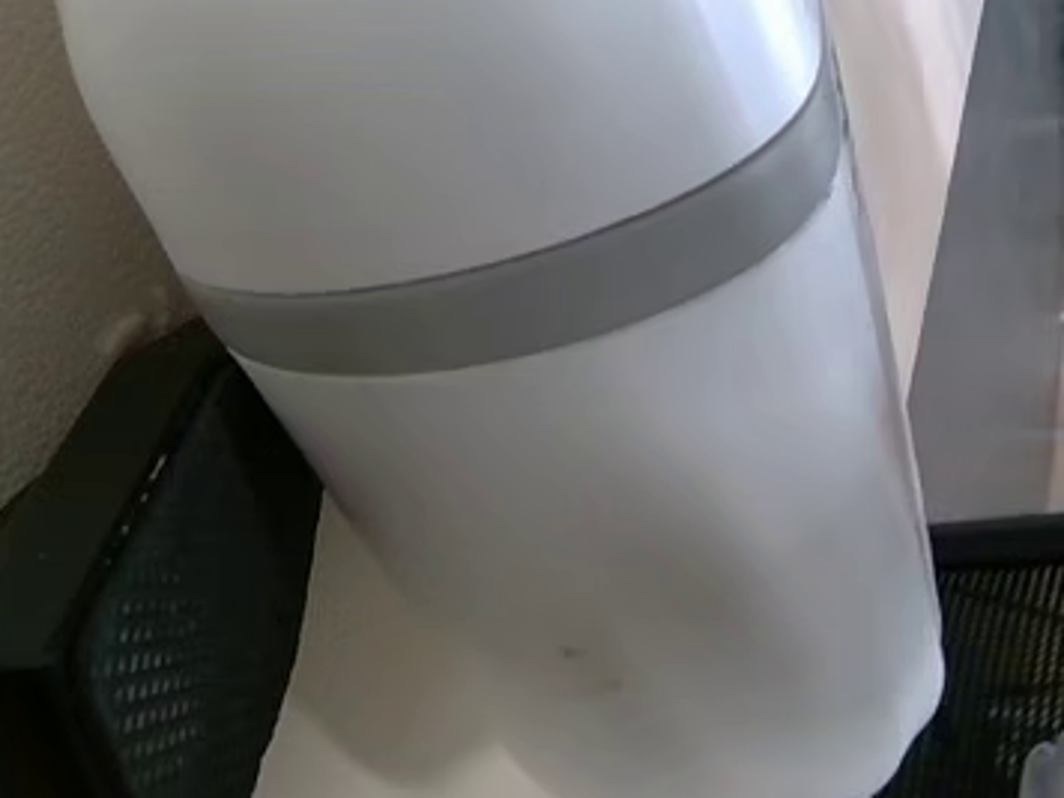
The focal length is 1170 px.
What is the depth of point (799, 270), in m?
0.07
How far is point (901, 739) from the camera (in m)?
0.10
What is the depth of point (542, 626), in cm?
8.5
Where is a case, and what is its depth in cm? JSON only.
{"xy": [488, 147], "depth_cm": 6.2}
